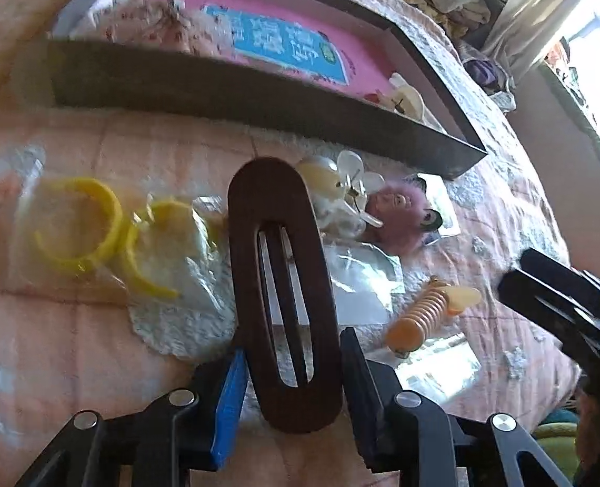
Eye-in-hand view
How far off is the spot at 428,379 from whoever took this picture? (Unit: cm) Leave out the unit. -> 15.2
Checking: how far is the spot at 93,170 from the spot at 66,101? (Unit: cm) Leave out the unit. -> 5.0
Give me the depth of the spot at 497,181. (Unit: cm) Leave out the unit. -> 31.8
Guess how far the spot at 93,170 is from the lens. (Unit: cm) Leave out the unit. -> 11.4
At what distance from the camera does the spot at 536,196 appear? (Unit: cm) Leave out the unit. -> 38.9
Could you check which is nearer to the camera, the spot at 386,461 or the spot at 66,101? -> spot at 386,461
